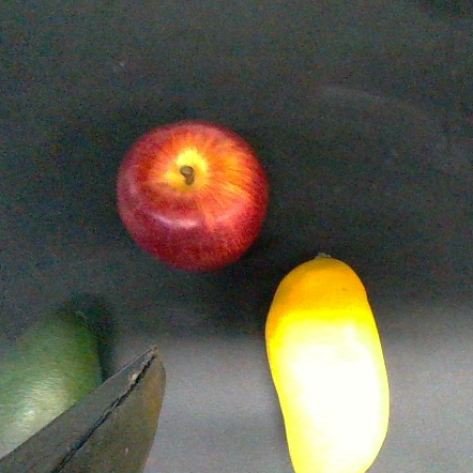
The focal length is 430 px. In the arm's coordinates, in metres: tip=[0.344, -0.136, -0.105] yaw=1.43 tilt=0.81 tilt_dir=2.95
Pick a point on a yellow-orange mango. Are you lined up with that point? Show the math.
Yellow-orange mango: at (330, 376)
Going straight down, the gripper lands at: (299, 372)
Gap right in the picture ~ 0.014 m
Gap up in the picture ~ -0.002 m
Picture right, in the arm's axes = (cos(yaw), sin(yaw)) = (cos(1.43), sin(1.43)) = (0.140, 0.990)
Picture up, in the arm's axes = (-sin(yaw), cos(yaw)) = (-0.990, 0.140)
Move = gap right * picture right + gap up * picture up = 0.014 * (0.140, 0.990) + (-0.002) * (-0.990, 0.140) = (0.004, 0.014) m
New position = tip + move = (0.344, -0.136) + (0.004, 0.014) = (0.348, -0.122) m
Length of the move = sqrt(0.004**2 + 0.014**2) = 0.015 m
Lined up (within 0.02 m)? 0.015 < 0.02, so yes
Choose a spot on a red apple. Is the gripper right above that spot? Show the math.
Red apple: at (191, 194)
Going straight down, the gripper lands at: (299, 372)
Gap right in the picture ~ -0.056 m
Gap up in the picture ~ 0.085 m
Picture right, in the arm's axes = (cos(yaw), sin(yaw)) = (cos(1.43), sin(1.43)) = (0.140, 0.990)
Picture up, in the arm's axes = (-sin(yaw), cos(yaw)) = (-0.990, 0.140)
Move = gap right * picture right + gap up * picture up = -0.056 * (0.140, 0.990) + 0.085 * (-0.990, 0.140) = (-0.092, -0.044) m
New position = tip + move = (0.344, -0.136) + (-0.092, -0.044) = (0.252, -0.180) m
Length of the move = sqrt((-0.092)**2 + (-0.044)**2) = 0.102 m
Lined up (within 0.02 m)? 0.102 >= 0.02, so no
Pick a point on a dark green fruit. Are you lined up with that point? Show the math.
Dark green fruit: at (30, 385)
Going straight down, the gripper lands at: (299, 372)
Gap right in the picture ~ -0.124 m
Gap up in the picture ~ -0.008 m
Picture right, in the arm's axes = (cos(yaw), sin(yaw)) = (cos(1.43), sin(1.43)) = (0.140, 0.990)
Picture up, in the arm's axes = (-sin(yaw), cos(yaw)) = (-0.990, 0.140)
Move = gap right * picture right + gap up * picture up = -0.124 * (0.140, 0.990) + (-0.008) * (-0.990, 0.140) = (-0.009, -0.124) m
New position = tip + move = (0.344, -0.136) + (-0.009, -0.124) = (0.335, -0.260) m
Length of the move = sqrt((-0.009)**2 + (-0.124)**2) = 0.124 m
Lined up (within 0.02 m)? 0.124 >= 0.02, so no
